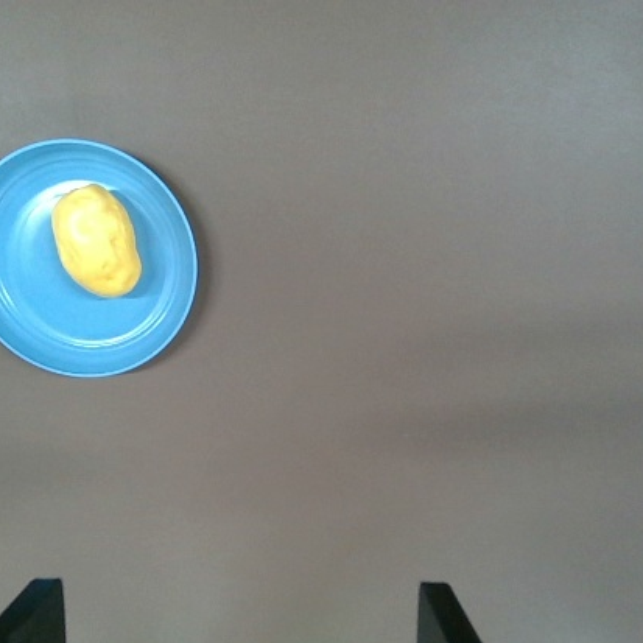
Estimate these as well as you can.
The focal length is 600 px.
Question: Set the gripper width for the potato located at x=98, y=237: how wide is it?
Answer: About 2.4 inches

